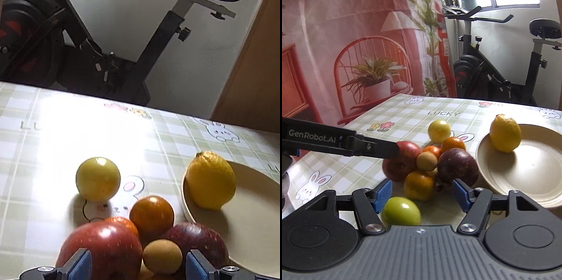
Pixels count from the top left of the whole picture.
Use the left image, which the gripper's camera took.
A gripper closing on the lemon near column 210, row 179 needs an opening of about 0.062 m.
